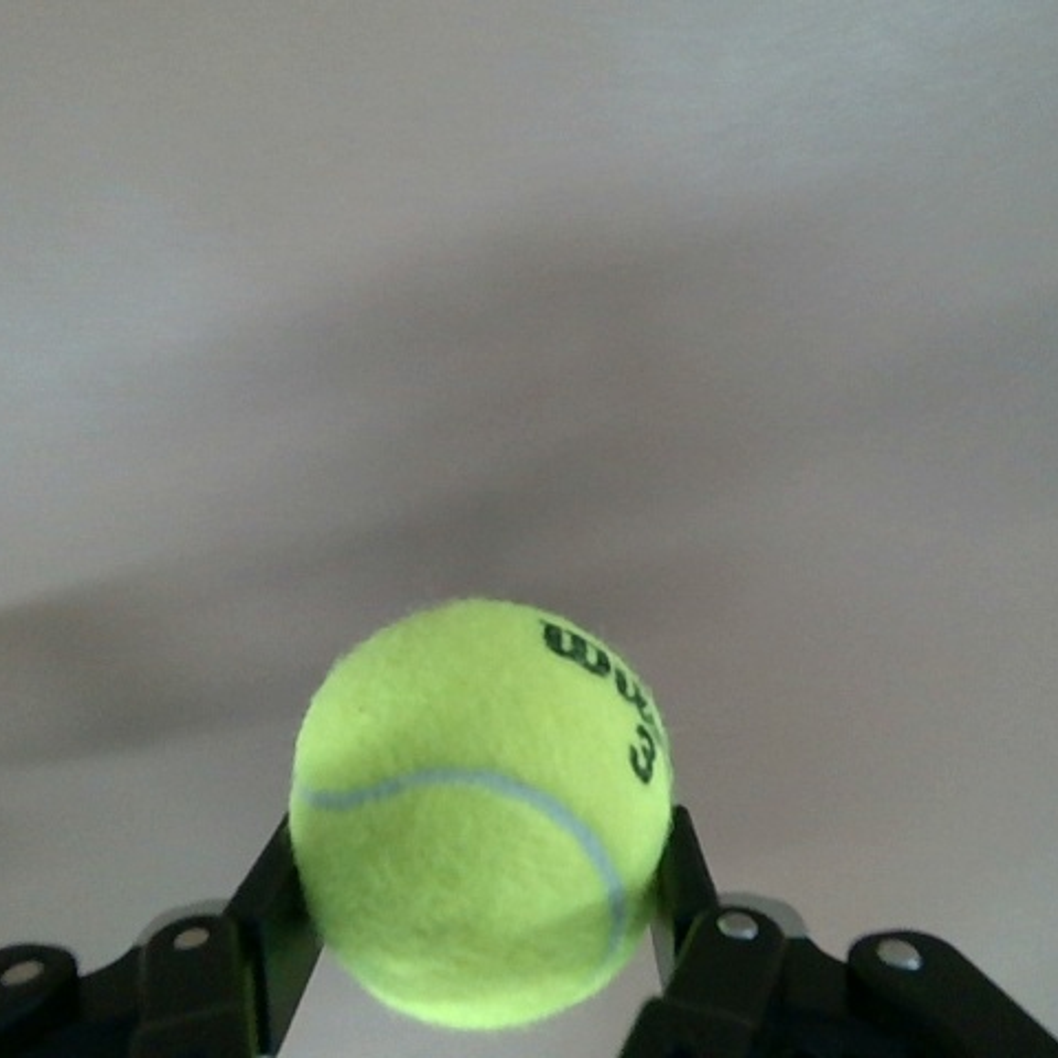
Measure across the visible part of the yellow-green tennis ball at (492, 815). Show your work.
True size ≈ 5.9 cm
Opposite edges: (291, 792), (666, 836)
Size in the image = √((666 - 291)² + (836 - 792)²) = 378 px
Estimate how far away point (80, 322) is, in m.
0.315
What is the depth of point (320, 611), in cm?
35.0
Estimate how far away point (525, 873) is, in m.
0.119
